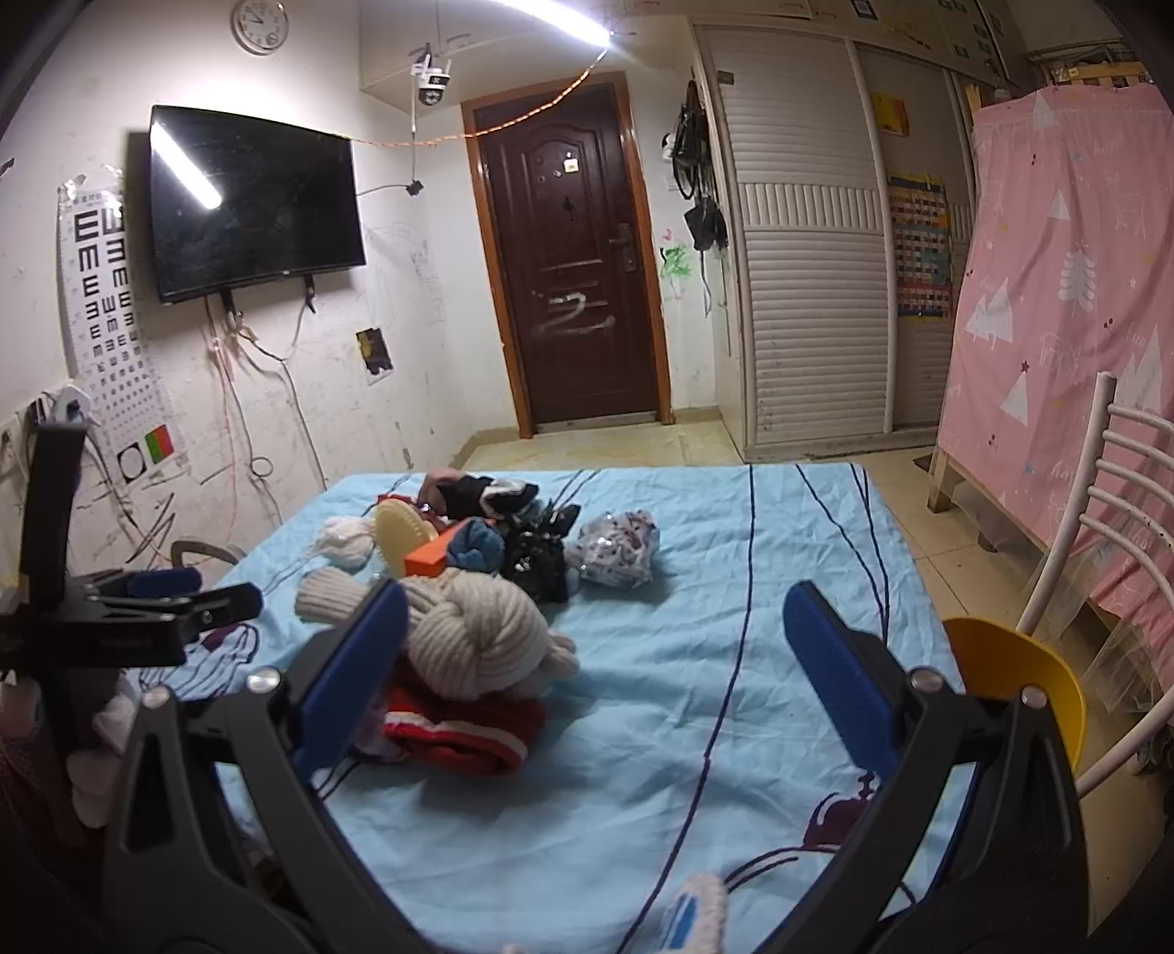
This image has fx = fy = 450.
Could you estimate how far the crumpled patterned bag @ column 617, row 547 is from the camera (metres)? Roughly 0.280 m.
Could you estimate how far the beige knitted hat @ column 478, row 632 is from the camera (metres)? Roughly 0.169 m.
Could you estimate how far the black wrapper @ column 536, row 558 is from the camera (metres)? Roughly 0.275 m.
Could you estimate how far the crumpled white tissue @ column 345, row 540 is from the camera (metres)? Roughly 0.334 m.
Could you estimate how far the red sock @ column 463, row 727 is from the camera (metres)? Roughly 0.160 m.
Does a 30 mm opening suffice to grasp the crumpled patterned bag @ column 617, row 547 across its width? No
